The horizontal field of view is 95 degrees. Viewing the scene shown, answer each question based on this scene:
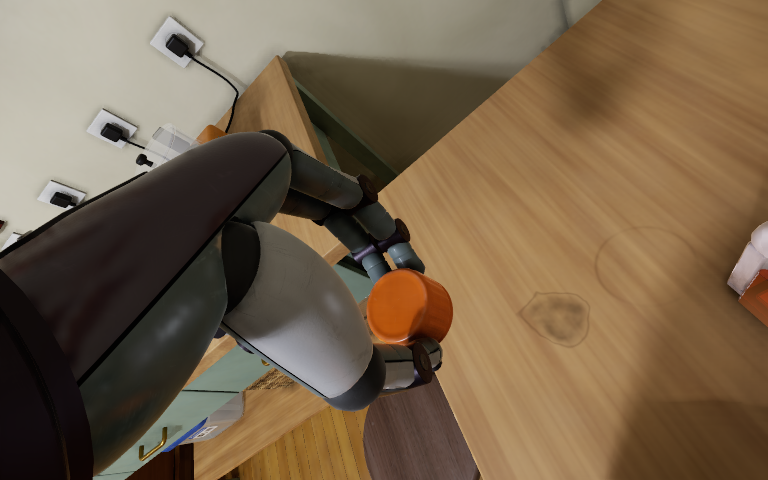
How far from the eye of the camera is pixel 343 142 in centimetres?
107.6

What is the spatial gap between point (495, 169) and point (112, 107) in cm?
99.7

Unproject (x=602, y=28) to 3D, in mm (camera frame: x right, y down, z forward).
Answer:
(244, -236, 396)

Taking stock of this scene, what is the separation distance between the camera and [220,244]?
0.076m

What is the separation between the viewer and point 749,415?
0.233 meters

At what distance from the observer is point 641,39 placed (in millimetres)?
366

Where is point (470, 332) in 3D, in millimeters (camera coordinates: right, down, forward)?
(88, 94, 361)

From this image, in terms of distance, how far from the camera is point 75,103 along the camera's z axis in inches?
34.46

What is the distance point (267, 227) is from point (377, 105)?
45.88 inches

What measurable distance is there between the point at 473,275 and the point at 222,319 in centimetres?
32.9

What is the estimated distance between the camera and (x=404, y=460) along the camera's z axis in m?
0.771

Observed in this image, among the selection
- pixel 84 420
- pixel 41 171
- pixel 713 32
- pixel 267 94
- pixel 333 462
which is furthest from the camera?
pixel 333 462

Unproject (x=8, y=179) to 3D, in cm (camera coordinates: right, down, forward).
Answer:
(-100.4, -16.2, 94.8)

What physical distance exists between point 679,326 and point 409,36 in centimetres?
102.4

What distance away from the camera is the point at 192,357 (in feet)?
0.216

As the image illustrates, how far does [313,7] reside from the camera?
2.954 ft

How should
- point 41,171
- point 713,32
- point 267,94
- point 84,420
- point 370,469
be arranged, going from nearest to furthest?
1. point 84,420
2. point 713,32
3. point 370,469
4. point 267,94
5. point 41,171

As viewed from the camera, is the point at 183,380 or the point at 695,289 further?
the point at 695,289

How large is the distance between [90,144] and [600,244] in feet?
3.939

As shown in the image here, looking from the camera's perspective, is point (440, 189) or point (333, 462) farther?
point (333, 462)

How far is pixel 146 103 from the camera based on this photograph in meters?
0.929

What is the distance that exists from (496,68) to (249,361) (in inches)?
46.36
